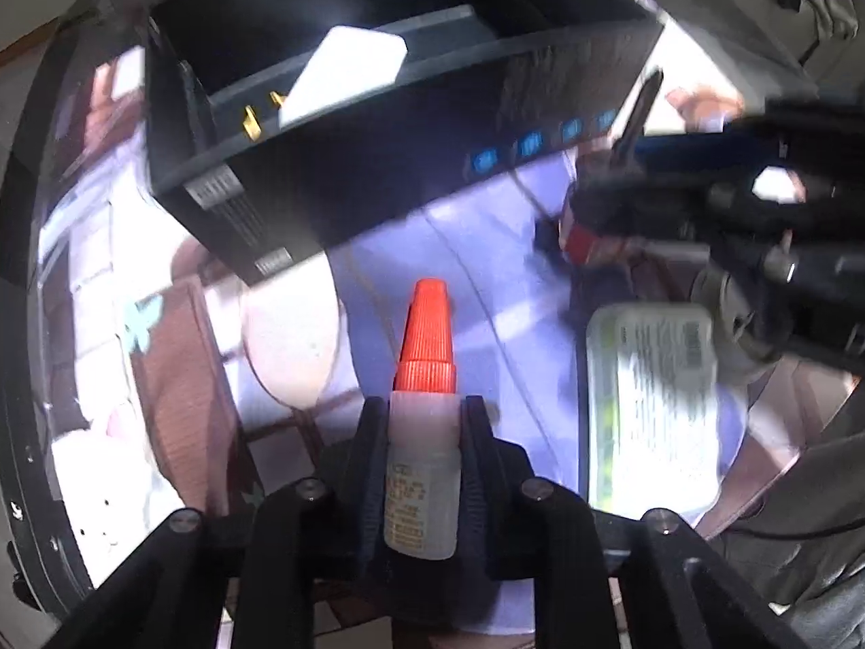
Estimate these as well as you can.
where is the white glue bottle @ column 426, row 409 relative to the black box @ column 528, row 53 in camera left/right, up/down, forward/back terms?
2.9 centimetres to the left, 10.1 centimetres down, 1.2 centimetres forward
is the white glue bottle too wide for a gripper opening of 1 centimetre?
yes
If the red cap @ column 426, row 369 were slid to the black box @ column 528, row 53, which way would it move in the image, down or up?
up
